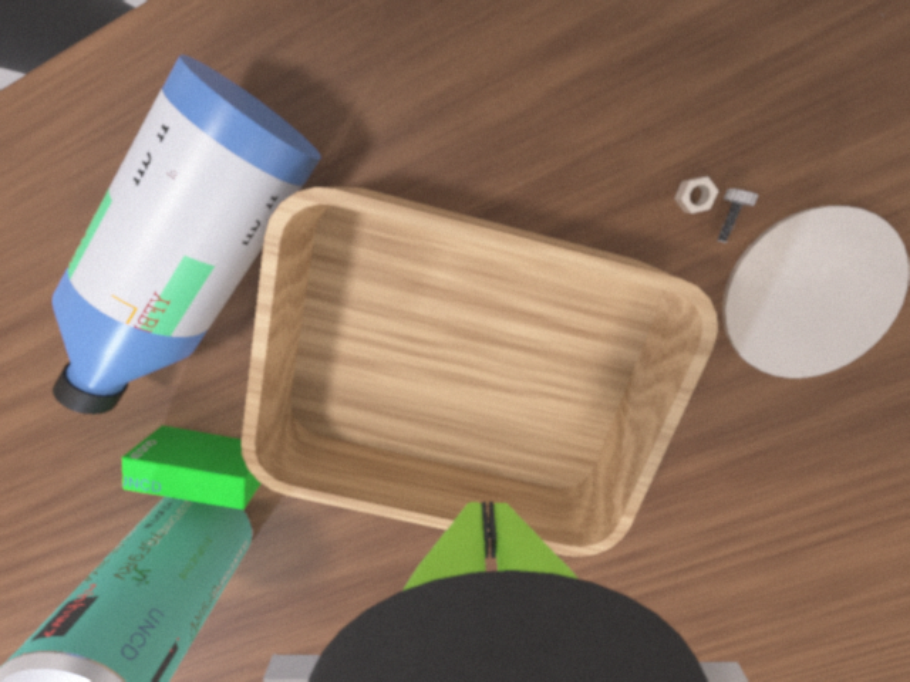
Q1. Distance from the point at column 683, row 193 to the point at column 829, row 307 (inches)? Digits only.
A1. 4.4

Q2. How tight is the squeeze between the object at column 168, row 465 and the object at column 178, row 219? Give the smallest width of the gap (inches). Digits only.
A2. 1.1

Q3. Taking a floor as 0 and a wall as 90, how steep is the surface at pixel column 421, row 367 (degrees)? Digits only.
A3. 0

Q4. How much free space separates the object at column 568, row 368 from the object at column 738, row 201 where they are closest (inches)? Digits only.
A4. 1.2

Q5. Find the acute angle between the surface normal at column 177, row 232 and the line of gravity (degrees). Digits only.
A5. 18

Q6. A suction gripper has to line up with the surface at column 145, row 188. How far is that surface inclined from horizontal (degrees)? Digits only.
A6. 14

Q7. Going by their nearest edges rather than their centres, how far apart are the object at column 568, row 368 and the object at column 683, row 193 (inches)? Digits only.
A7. 1.3

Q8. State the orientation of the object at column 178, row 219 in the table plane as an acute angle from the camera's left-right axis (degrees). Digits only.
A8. 51

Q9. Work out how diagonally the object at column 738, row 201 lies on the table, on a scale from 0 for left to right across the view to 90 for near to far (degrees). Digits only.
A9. 76

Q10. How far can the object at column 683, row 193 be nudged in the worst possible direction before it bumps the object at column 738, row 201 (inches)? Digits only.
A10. 0.2

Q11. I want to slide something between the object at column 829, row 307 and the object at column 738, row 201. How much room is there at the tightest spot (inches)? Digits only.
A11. 0.6

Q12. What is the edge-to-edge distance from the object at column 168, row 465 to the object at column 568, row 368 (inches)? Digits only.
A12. 0.8

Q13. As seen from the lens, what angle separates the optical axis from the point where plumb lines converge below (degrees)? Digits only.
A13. 19

